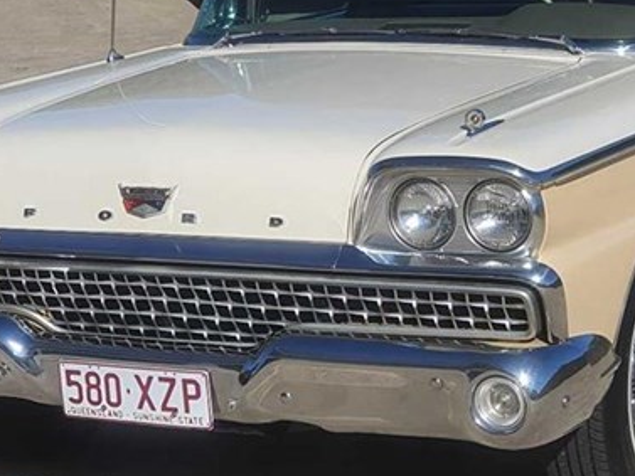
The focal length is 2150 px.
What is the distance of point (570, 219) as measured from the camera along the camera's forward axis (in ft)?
15.6

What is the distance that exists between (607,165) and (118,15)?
9.65 meters

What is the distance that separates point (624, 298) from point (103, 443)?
1.77m

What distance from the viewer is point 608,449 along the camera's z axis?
16.6 ft

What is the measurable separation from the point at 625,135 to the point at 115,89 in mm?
1492

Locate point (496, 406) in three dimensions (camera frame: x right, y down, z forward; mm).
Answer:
(387, 365, 4660)

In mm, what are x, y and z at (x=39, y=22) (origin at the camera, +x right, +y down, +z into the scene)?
(-1794, -1393, 13950)

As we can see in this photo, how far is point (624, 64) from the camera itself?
562cm

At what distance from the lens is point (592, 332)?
15.7 feet

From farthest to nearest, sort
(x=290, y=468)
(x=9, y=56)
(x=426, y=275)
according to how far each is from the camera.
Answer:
(x=9, y=56), (x=290, y=468), (x=426, y=275)

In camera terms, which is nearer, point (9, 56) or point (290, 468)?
point (290, 468)

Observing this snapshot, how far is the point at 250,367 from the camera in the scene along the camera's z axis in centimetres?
482

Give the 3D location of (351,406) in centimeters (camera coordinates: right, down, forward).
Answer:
(7, 37, 477)

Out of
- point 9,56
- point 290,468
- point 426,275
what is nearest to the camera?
point 426,275

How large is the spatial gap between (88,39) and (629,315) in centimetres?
859

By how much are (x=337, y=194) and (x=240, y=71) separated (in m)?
1.14

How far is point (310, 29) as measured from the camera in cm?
618

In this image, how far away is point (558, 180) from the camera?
470 cm

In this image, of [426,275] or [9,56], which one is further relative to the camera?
[9,56]

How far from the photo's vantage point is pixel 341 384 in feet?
15.6

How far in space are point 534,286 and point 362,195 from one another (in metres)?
0.45

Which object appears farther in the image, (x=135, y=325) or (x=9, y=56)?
(x=9, y=56)

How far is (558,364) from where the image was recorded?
4.63 metres
